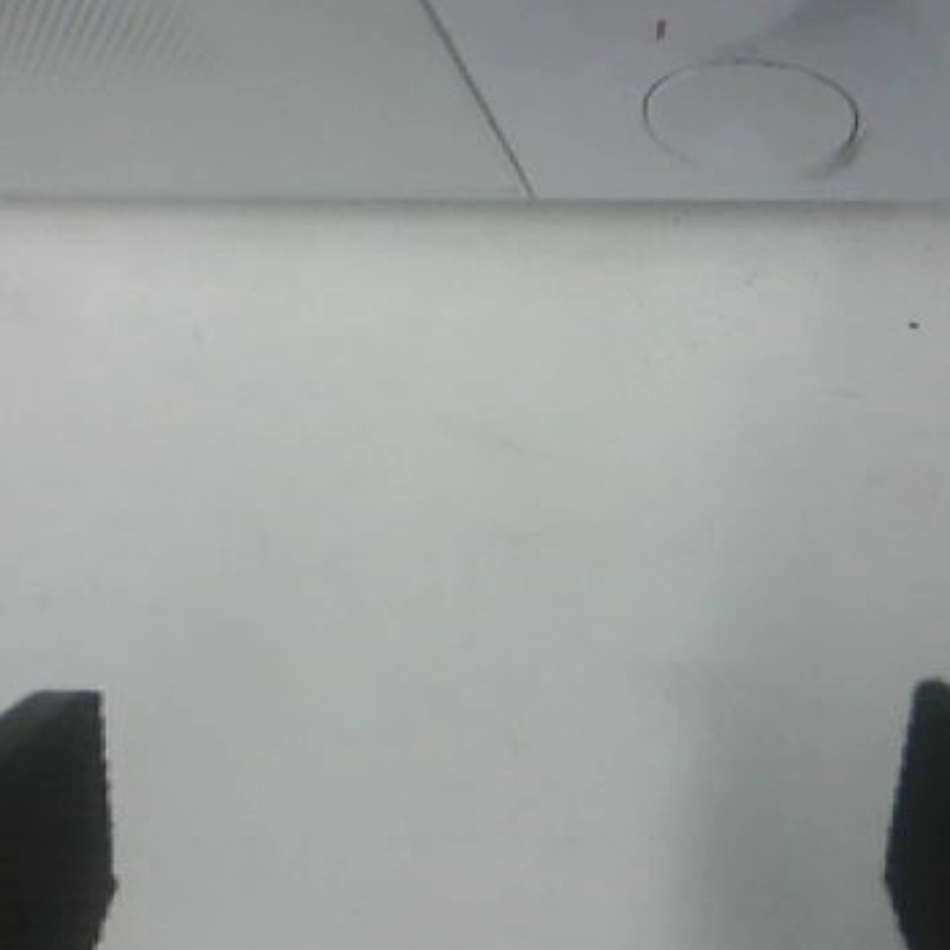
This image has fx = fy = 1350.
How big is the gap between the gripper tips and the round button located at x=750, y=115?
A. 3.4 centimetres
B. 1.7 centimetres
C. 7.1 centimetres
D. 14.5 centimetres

D

